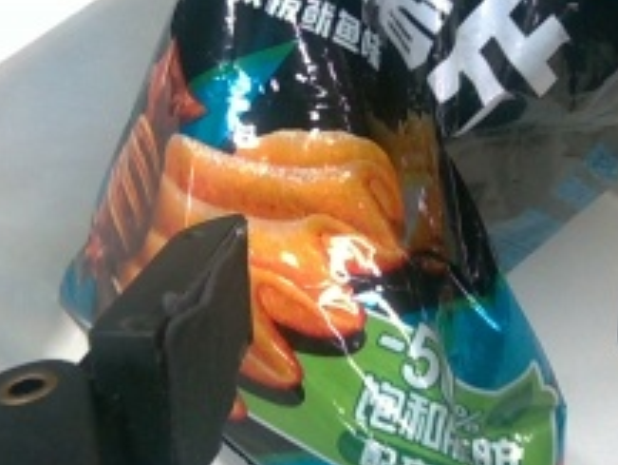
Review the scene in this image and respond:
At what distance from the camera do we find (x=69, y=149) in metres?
0.19

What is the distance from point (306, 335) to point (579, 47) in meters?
0.07

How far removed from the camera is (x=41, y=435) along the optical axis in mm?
62

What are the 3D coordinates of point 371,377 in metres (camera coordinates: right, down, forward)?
(0.012, 0.028, 0.120)

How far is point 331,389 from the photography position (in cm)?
12.1

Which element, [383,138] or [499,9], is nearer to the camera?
[499,9]

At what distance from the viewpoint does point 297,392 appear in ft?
0.41

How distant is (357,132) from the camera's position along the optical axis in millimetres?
119

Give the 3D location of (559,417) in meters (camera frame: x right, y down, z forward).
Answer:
(0.048, 0.035, 0.113)

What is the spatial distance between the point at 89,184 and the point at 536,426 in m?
0.15

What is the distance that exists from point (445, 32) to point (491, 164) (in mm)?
35

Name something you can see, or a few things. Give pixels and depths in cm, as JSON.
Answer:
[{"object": "chip bag", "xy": [354, 166], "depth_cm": 12.1}]

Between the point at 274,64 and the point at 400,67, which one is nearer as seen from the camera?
the point at 400,67

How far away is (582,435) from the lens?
0.16 meters

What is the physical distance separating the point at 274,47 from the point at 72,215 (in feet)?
0.36

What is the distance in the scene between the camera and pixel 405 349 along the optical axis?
0.12 meters

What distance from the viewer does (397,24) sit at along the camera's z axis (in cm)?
9.5

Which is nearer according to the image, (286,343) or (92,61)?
(286,343)
